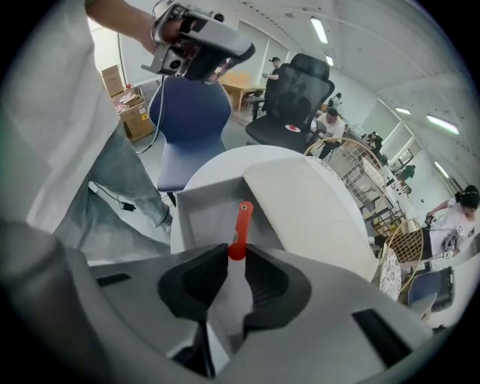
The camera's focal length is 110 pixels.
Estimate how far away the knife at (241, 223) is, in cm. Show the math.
Real size ~ 6.1 cm
Edge pixels: (235, 259), (245, 201)
Size in pixels = sqrt((245 - 235)**2 + (259 - 201)**2) = 59 px
Depth = focal length * real size / size in pixels = 110 * 6.1 / 59 = 11.4 cm
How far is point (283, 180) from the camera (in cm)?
16.8
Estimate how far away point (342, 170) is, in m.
1.94
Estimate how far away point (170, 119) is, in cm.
50.2
